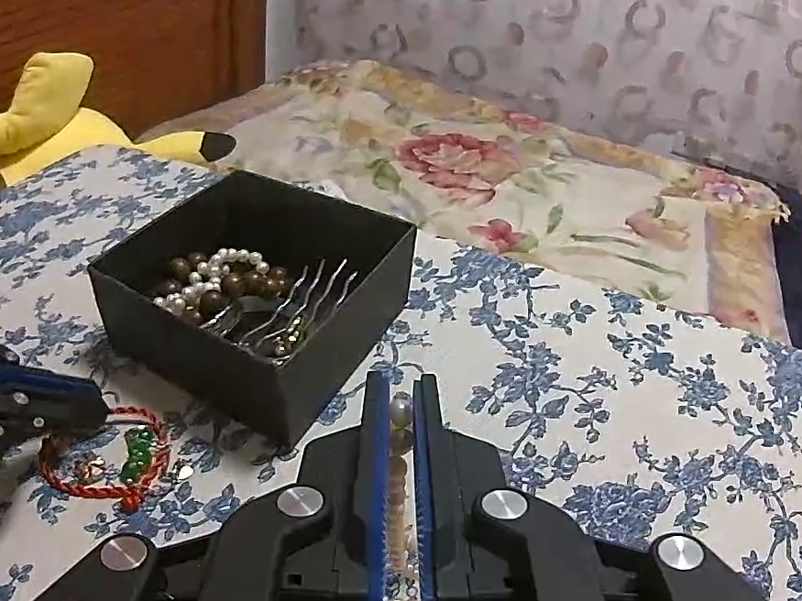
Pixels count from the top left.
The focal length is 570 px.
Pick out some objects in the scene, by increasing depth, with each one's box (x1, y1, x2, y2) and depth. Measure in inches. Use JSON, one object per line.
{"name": "red braided bracelet", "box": [38, 406, 171, 513], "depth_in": 9.4}
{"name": "black box", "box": [88, 171, 416, 445], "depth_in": 13.5}
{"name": "floral blanket", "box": [170, 61, 788, 341], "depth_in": 45.6}

